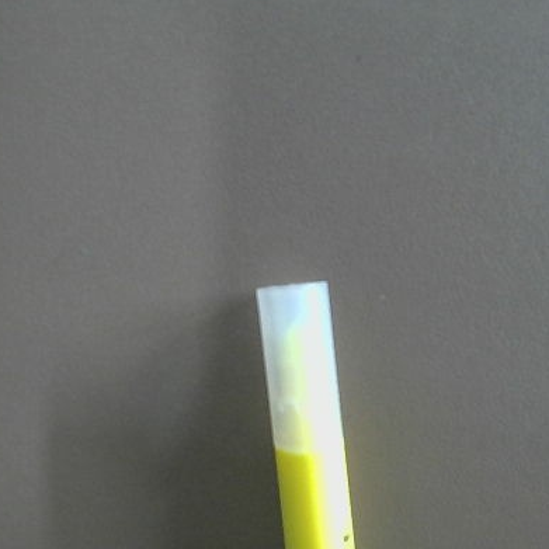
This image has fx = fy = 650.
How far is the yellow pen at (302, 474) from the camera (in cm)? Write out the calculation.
True span ≈ 1.5 cm
Endpoints: (279, 477), (346, 470)
Span in the image = √((346 - 279)² + (477 - 470)²) = 67 px
Depth = focal length × true span / span in the image = 650 × 1.5 / 67 = 14.6 cm
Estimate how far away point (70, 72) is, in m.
0.146
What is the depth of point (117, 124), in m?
0.147
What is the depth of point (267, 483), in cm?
15.4
